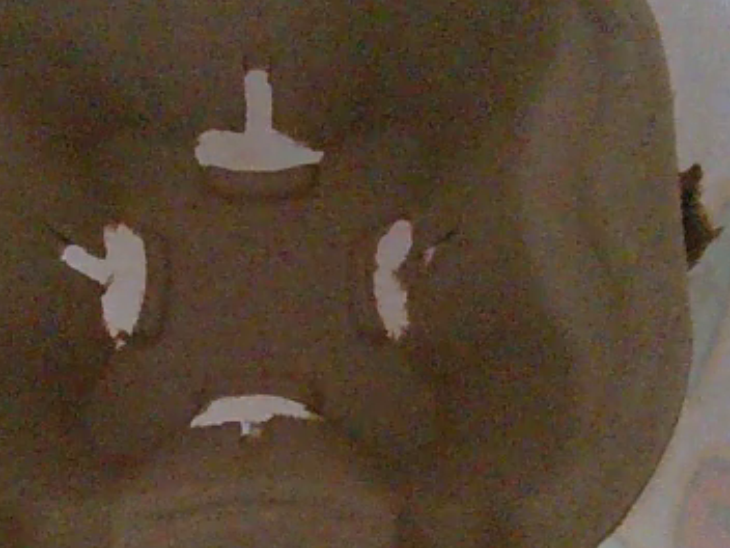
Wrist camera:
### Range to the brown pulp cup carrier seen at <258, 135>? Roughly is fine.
14 cm

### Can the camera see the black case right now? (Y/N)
N

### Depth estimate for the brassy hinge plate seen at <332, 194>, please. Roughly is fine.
not in the image

